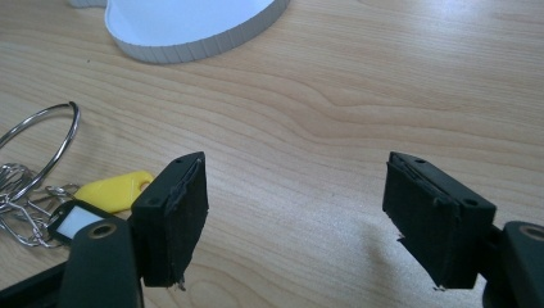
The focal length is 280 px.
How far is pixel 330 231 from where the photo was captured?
0.421ft

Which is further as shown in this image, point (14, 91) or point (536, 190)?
point (14, 91)

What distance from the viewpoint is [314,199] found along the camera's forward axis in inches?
5.43

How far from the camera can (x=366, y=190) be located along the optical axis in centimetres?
13.6

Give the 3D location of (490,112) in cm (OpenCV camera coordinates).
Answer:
(11.6, -2.2, 14.7)

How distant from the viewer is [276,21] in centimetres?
22.2

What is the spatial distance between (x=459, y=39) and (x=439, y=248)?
0.541 ft

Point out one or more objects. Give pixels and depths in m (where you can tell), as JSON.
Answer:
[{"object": "key ring", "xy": [44, 128]}, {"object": "yellow tag", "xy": [116, 186], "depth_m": 0.156}]

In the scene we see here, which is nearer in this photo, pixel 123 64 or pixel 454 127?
pixel 454 127

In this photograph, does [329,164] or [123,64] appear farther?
[123,64]

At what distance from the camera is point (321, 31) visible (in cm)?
20.6

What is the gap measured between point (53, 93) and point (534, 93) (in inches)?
12.67

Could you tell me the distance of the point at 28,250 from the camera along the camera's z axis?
0.479ft

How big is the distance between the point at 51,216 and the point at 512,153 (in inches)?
9.23

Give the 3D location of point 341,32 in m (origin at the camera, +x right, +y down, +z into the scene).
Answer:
(0.051, -0.088, 0.201)

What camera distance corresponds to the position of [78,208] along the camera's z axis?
147 mm

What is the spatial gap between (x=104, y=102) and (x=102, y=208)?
0.09 m

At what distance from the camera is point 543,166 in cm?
12.8
